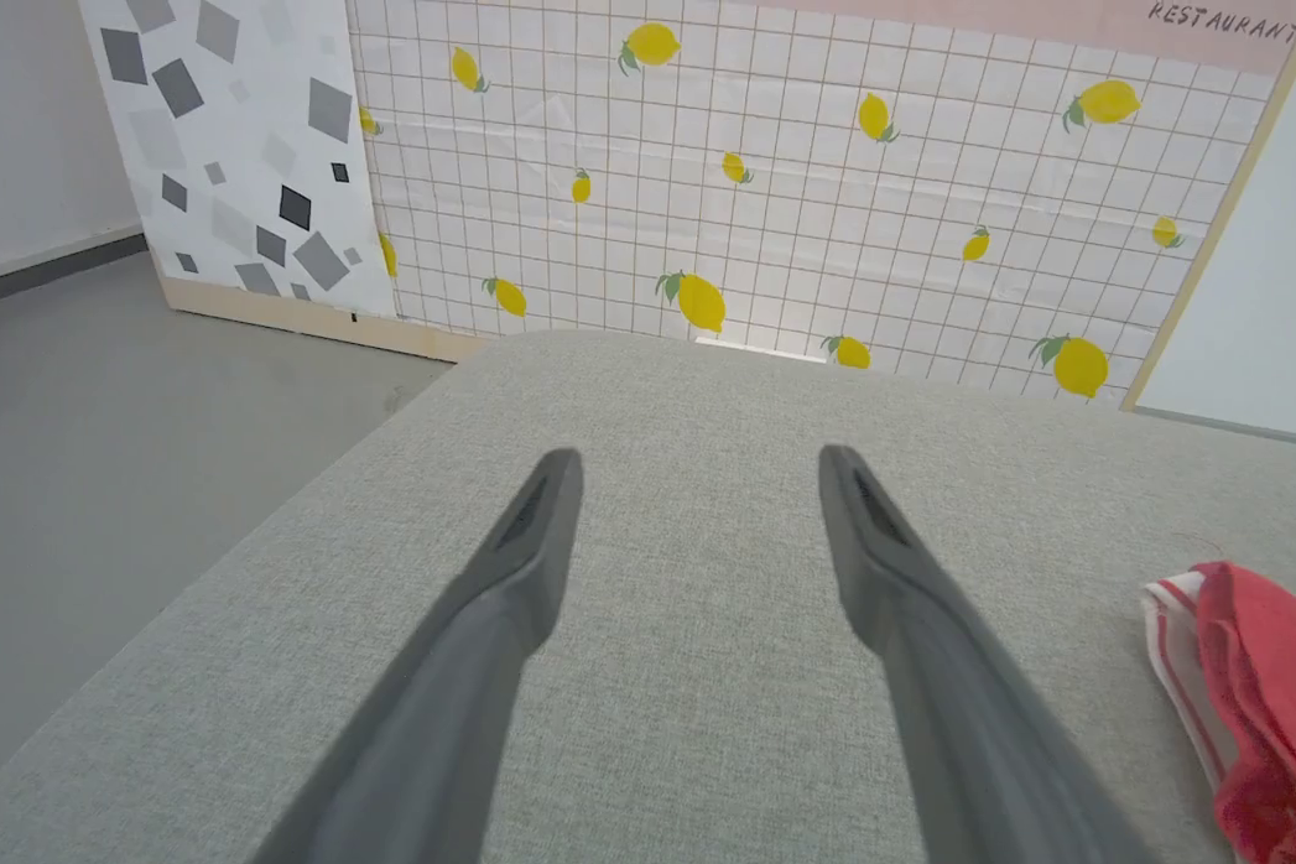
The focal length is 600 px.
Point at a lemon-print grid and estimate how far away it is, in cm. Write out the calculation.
Pixel: (938, 332)
Edge pixels: (371, 144), (1203, 233)
Span in the image = √((1203 − 371)² + (233 − 144)²) = 837 px
Actual span ≈ 123.7 cm
Depth = focal length × actual span / span in the image = 600 × 123.7 / 837 = 88.7 cm
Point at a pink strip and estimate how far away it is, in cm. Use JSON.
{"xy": [1235, 35], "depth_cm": 67.5}
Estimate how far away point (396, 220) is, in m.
1.033
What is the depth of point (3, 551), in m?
0.739
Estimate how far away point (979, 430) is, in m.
0.394
